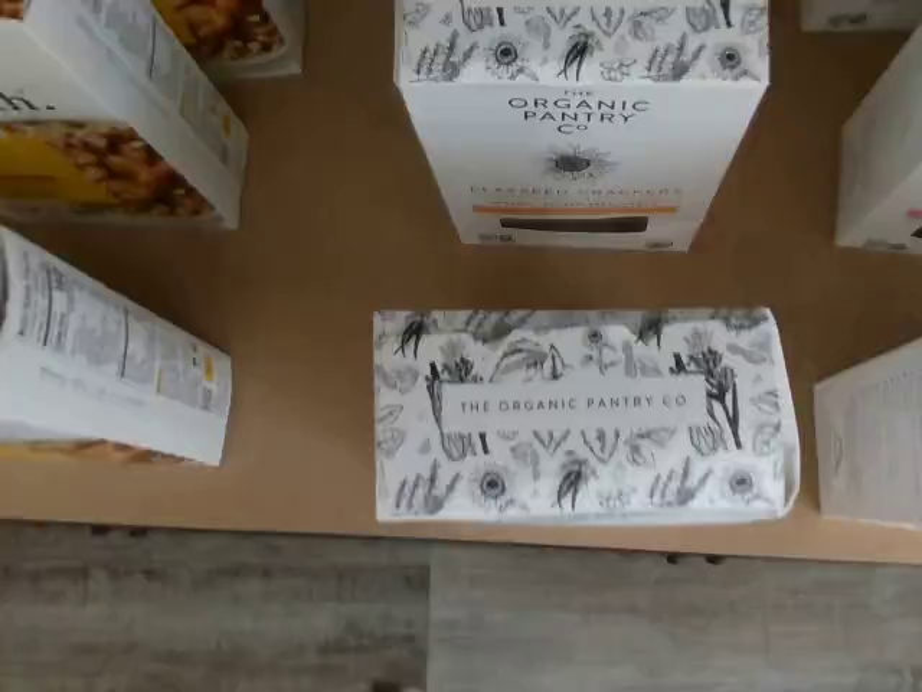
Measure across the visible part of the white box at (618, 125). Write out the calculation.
True span: about 11.8 cm
Edge pixels: (415, 124), (746, 126)
Span in the image = sqrt((746 - 415)^2 + (126 - 124)^2) = 331 px
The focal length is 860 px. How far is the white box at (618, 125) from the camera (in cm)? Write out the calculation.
Depth = focal length * true span / span in the image = 860 * 11.8 / 331 = 30.7 cm
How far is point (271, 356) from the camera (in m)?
0.458
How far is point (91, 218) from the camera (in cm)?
46.3
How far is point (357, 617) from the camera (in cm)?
50.3
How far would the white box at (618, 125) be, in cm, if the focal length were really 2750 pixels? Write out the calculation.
Depth = focal length * true span / span in the image = 2750 * 11.8 / 331 = 98.0 cm
